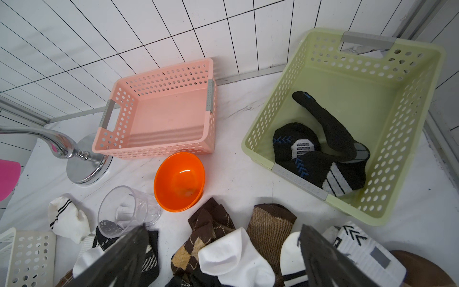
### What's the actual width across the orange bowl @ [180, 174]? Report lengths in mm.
103 mm

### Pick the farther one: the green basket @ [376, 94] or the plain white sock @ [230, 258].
The green basket

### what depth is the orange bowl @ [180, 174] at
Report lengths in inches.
14.1 in

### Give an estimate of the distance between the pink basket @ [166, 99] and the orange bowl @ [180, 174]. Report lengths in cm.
24.9 cm

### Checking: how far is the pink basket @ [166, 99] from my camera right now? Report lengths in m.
0.495 m

